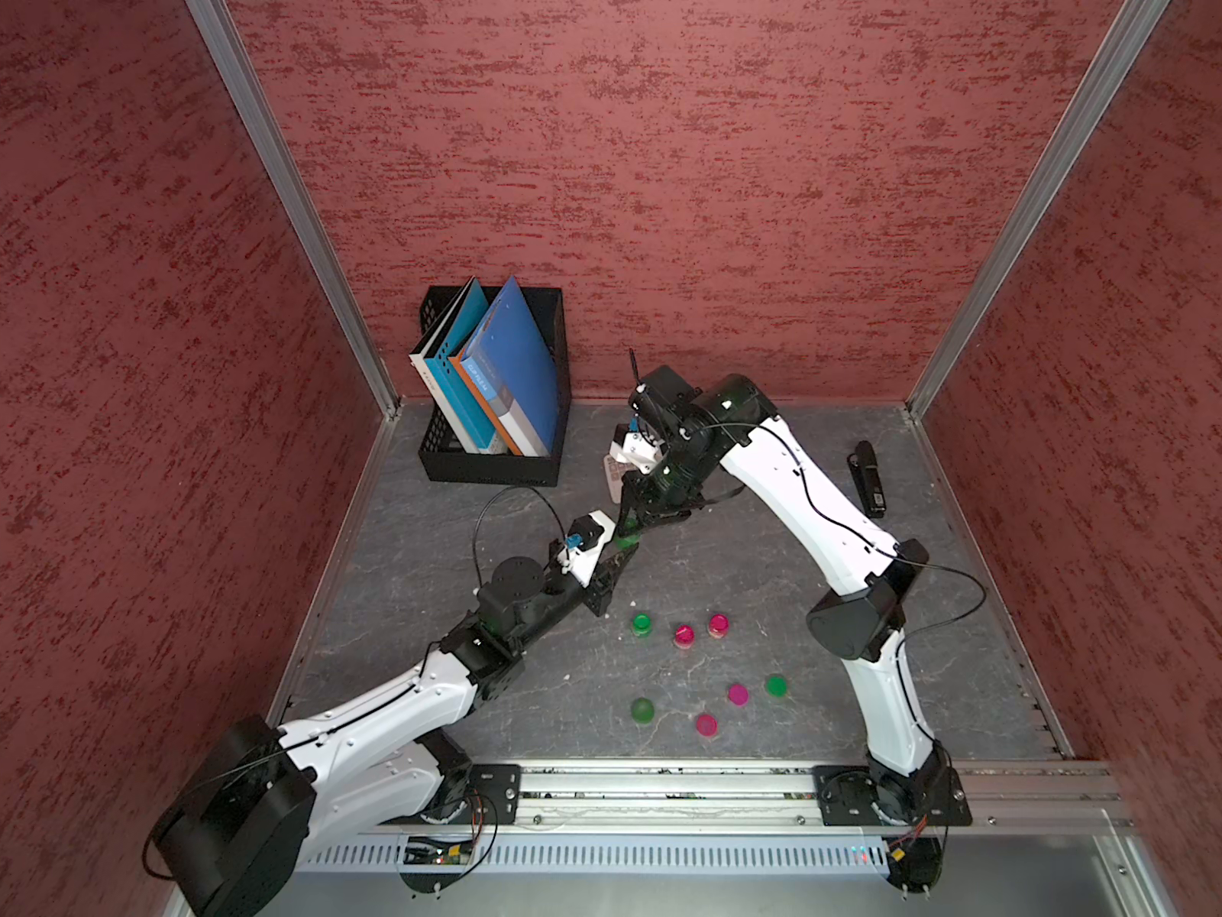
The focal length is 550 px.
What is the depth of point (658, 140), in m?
0.839
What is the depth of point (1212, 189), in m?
0.643
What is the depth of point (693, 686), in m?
0.851
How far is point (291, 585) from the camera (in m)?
0.926
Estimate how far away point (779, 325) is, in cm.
110.2
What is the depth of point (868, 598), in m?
0.494
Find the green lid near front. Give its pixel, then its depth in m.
(643, 710), 0.826 m
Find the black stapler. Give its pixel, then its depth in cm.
(863, 462), 110.1 cm
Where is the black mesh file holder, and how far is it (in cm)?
(444, 457), 109.7 cm
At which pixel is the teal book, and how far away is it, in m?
(442, 368), 0.888 m
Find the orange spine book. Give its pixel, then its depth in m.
(512, 448), 1.020 m
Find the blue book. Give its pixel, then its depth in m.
(508, 355), 0.924 m
